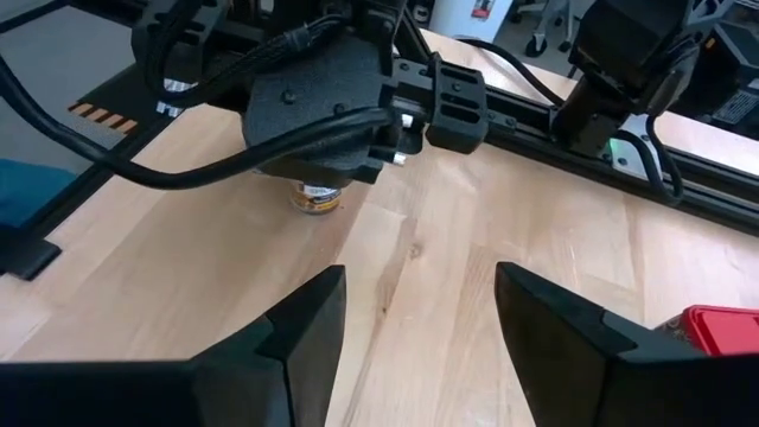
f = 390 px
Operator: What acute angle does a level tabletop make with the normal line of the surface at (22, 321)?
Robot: 90 degrees.
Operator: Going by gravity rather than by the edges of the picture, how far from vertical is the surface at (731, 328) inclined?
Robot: 89 degrees.
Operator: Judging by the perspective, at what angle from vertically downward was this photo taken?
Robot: 39 degrees.
